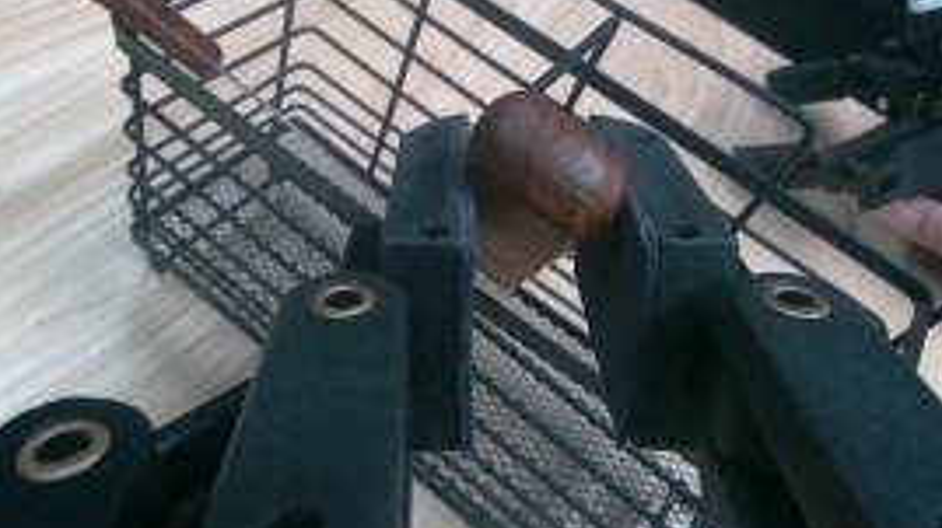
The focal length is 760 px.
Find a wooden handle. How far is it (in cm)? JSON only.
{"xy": [551, 176], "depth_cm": 8.7}
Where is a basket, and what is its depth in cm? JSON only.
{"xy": [302, 113], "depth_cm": 34.3}
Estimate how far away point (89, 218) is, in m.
0.283
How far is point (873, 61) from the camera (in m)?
0.402
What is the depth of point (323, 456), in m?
0.054
